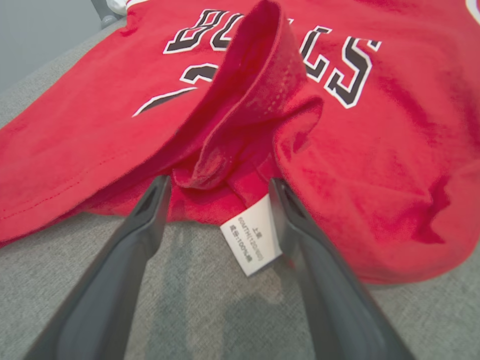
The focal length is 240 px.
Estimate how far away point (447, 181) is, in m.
0.109
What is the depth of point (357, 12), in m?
0.183
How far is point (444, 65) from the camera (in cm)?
13.9
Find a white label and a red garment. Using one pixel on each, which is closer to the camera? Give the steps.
White label: at (248, 229), depth ≈ 10.5 cm
Red garment: at (379, 140), depth ≈ 13.0 cm
Compare the depths: 10.5 < 13.0
Closer: white label
